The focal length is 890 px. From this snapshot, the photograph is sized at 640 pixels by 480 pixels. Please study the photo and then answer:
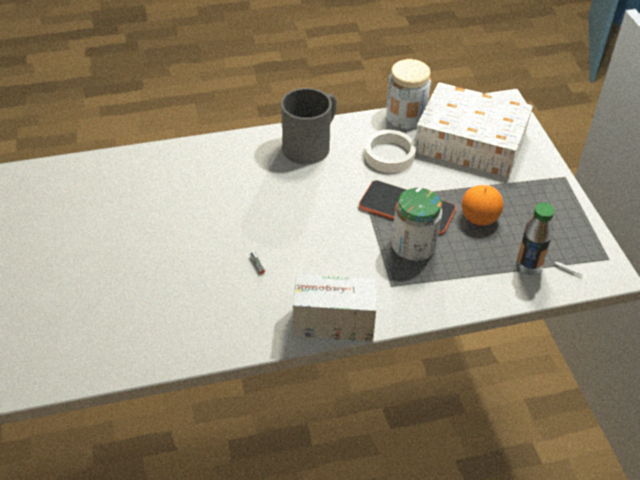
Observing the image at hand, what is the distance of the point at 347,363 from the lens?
226.9 centimetres

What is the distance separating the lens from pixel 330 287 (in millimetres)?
1337

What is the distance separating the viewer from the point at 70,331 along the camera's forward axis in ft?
4.487

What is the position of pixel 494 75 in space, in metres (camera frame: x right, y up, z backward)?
(0.614, 0.579, -3.123)

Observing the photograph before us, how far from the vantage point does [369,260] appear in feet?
4.851

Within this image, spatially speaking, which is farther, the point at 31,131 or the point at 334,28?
the point at 334,28

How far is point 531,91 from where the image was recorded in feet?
10.050

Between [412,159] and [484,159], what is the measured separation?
131 mm

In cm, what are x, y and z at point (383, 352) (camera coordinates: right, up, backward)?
(16.4, -29.1, -229.5)

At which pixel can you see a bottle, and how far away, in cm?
[536, 240], 140.1 cm

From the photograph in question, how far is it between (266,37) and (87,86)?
0.675 m

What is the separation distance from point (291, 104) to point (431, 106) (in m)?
0.261

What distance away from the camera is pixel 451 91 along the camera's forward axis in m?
1.688

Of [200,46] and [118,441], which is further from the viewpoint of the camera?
[200,46]

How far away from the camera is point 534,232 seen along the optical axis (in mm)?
1394

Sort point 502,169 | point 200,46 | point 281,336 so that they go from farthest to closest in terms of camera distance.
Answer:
point 200,46 > point 502,169 > point 281,336

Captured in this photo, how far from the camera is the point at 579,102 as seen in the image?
3026mm

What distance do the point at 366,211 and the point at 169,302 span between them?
38.4 cm
